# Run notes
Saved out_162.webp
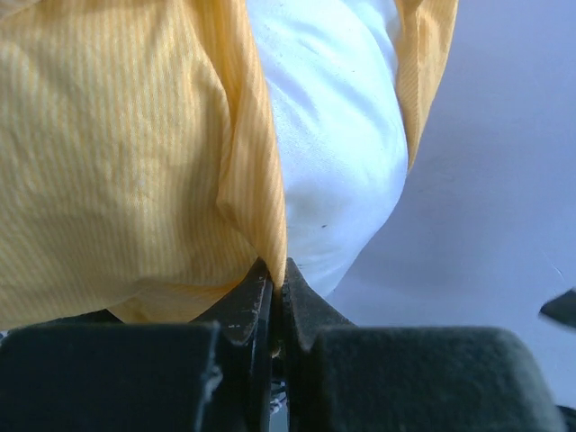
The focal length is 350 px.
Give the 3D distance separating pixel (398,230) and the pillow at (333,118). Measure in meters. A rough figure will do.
Roughly 0.54 m in a straight line.
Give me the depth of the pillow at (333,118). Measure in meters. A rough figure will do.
About 0.18 m from the camera.
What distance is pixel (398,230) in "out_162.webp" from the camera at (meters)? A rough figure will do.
Around 0.68 m.
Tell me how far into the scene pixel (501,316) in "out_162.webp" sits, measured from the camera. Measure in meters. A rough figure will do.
Estimated at 0.64 m.
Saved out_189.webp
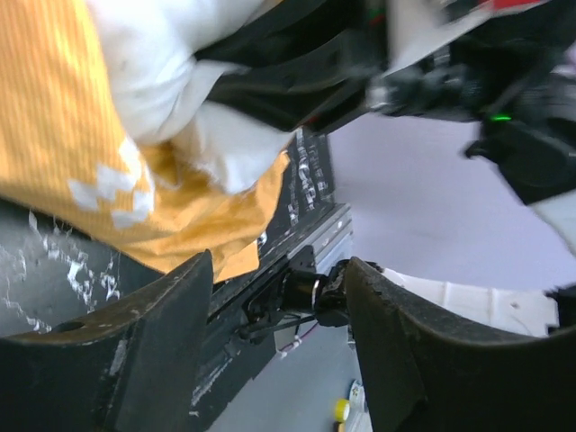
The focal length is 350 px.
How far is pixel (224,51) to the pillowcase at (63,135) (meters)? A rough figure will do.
Best guess: 0.10 m.
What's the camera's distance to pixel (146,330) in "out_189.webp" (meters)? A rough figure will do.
About 0.08 m from the camera.
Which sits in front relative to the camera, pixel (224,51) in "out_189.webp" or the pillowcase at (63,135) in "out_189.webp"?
Should be the pillowcase at (63,135) in "out_189.webp".
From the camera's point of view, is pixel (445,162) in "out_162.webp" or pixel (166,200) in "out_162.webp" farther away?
It would be pixel (445,162) in "out_162.webp".
